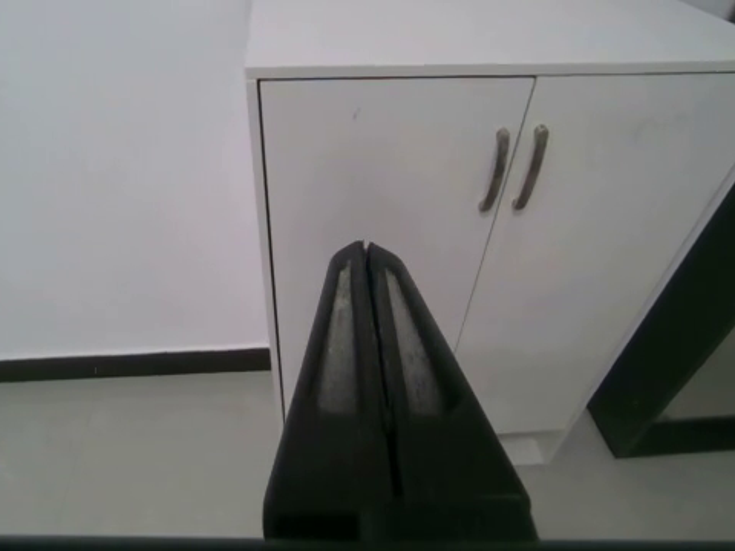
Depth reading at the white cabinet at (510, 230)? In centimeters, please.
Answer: 55.5 cm
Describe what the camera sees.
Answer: A white cabinet with metal handles stands on a pale floor against a white wall with a dark baseboard. The black gripper fingers reach up in front of it, and part of a dark frame is visible on the right.
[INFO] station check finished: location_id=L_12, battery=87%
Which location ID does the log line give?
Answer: The location ID in the log line is L_12.
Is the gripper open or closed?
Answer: It is closed.
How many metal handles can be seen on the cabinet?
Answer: There are two metal handles on the cabinet.
